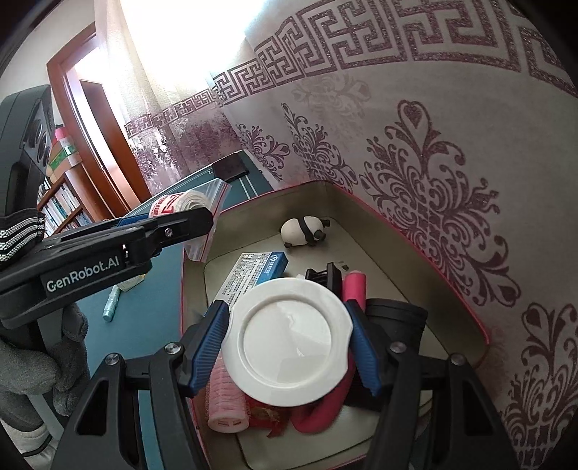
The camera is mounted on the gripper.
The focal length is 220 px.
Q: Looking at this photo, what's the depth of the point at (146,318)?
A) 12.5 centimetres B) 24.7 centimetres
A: B) 24.7 centimetres
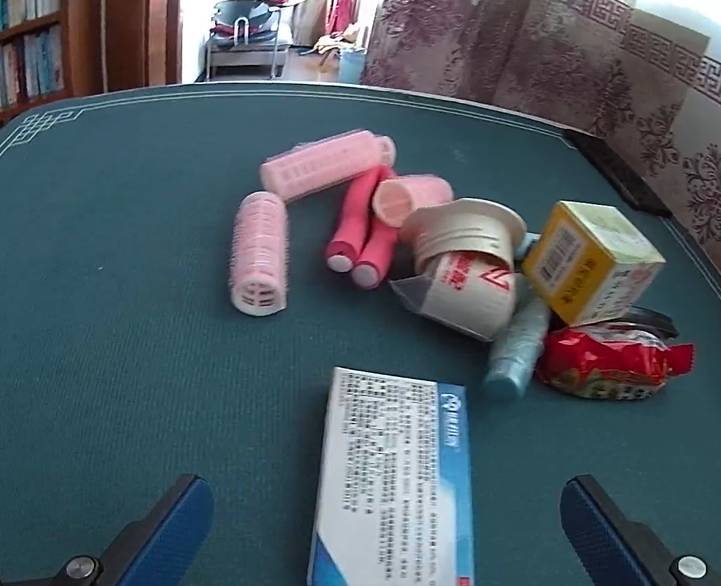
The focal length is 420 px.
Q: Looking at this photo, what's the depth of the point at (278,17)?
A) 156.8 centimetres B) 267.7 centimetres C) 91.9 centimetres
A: B) 267.7 centimetres
